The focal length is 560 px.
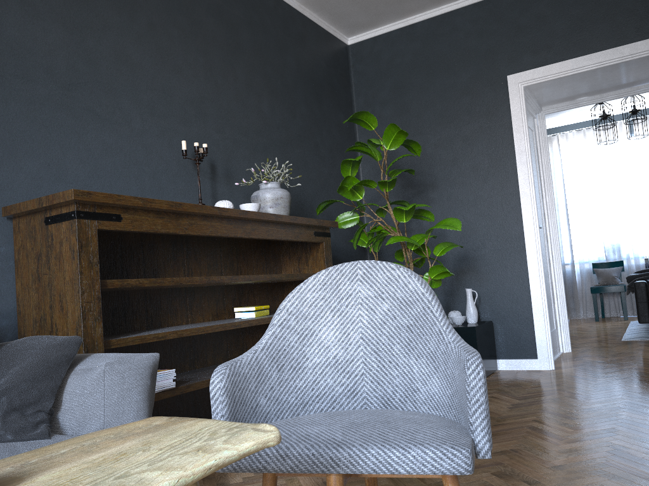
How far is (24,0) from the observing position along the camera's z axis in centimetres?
243

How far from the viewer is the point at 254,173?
3.38 meters

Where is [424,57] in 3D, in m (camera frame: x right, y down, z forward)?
(0.85, -1.65, 4.76)

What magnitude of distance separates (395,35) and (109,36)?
9.24 ft

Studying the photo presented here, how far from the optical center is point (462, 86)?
15.1ft

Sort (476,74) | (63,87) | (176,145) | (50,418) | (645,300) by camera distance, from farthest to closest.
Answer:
(645,300) → (476,74) → (176,145) → (63,87) → (50,418)

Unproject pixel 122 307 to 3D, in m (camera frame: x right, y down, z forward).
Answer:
(-0.95, 0.26, 2.64)

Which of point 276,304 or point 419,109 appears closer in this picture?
point 276,304

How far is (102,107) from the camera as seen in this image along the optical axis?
2.72 meters

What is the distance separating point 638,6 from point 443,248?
226 cm

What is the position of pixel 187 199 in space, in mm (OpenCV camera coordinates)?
(-769, -294, 3150)

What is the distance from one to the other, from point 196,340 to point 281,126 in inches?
69.2

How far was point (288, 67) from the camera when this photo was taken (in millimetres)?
4219

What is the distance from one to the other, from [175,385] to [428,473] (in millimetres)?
1531

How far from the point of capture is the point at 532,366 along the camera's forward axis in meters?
4.26

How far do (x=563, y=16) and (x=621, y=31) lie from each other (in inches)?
17.0

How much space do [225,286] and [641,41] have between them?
3.30 m

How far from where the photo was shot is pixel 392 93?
16.1 ft

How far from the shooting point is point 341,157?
4.80m

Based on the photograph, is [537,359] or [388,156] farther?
[388,156]

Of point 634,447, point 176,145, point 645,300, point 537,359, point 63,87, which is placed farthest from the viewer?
point 645,300

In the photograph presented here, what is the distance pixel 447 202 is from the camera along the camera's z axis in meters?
4.64
